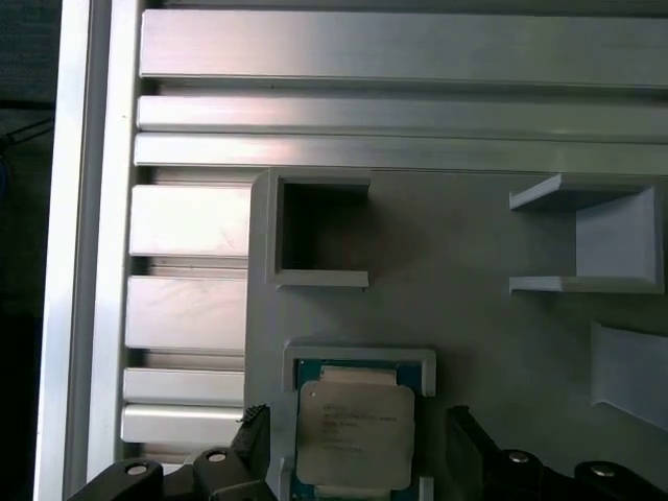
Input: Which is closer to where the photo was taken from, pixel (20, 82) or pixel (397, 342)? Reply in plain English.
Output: Looking at pixel (20, 82) and pixel (397, 342), the camera sits closer to pixel (397, 342).
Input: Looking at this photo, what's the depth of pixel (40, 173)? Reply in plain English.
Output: The range from the camera to pixel (40, 173) is 1.042 m.
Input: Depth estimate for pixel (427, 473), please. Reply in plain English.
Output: From where the picture was taken, pixel (427, 473) is about 0.159 m away.
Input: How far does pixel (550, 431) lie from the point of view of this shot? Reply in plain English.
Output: From the lens, pixel (550, 431) is about 0.166 m away.
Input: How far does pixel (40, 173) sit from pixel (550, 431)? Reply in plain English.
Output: The 3D distance between pixel (550, 431) and pixel (40, 173) comes to 1.238 m.
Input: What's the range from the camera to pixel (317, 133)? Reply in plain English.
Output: In camera coordinates, pixel (317, 133) has a depth of 0.182 m.
